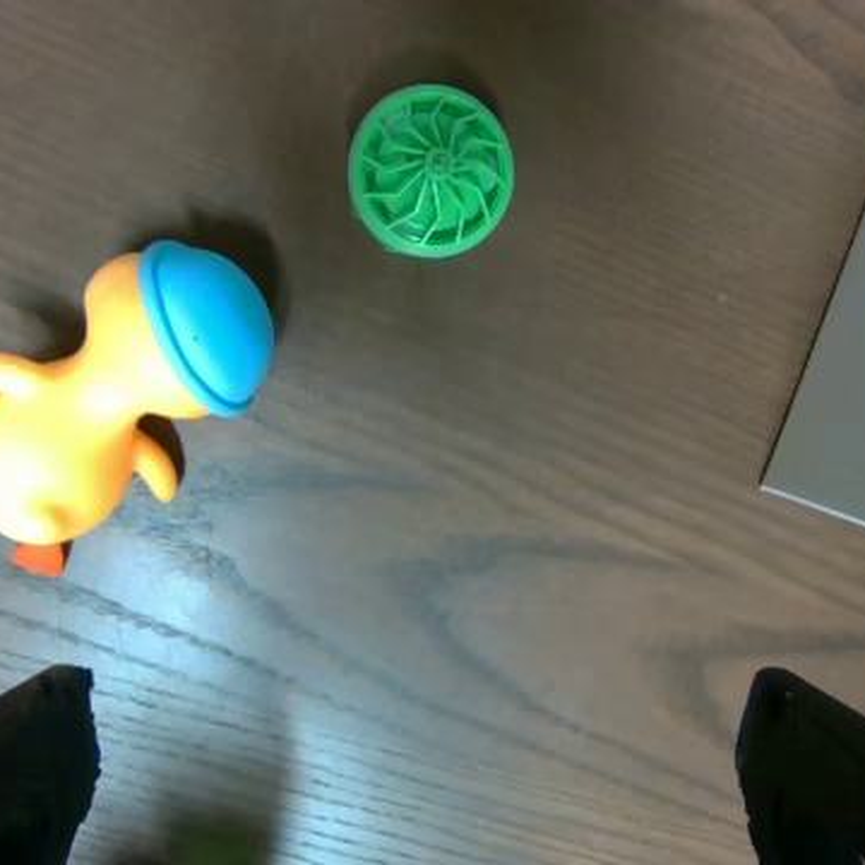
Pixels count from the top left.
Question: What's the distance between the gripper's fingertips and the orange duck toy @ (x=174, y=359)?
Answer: Approx. 142 mm

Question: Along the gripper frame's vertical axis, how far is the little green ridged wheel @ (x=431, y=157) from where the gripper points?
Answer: Up 44 mm

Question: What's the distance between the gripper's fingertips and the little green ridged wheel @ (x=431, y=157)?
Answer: Approx. 182 mm

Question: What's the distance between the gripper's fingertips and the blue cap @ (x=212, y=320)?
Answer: Approx. 146 mm

